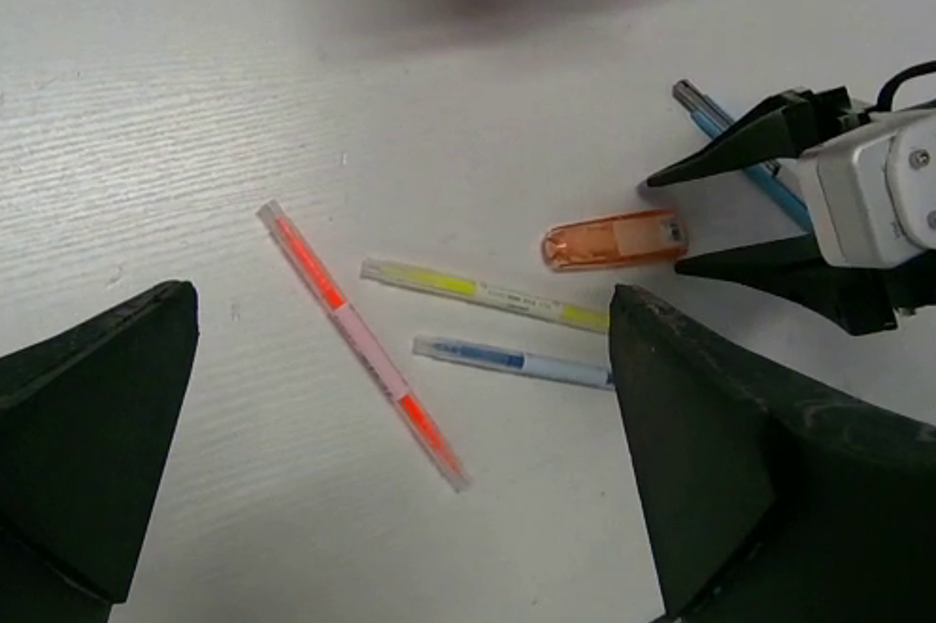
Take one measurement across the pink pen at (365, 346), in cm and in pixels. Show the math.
Real size ≈ 15.3 cm
Edge pixels: (266, 207), (465, 486)
Apparent size = √((465 − 266)² + (486 − 207)²) = 343 px
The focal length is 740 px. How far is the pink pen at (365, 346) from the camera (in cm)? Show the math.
Depth = focal length × real size ÷ apparent size = 740 × 15.3 ÷ 343 = 33.0 cm
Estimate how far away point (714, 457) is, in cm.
9.4
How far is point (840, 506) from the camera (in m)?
0.065
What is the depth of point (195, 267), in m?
0.302
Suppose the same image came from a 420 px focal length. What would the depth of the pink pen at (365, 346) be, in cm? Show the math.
Depth = focal length × real size ÷ apparent size = 420 × 15.3 ÷ 343 = 18.7 cm
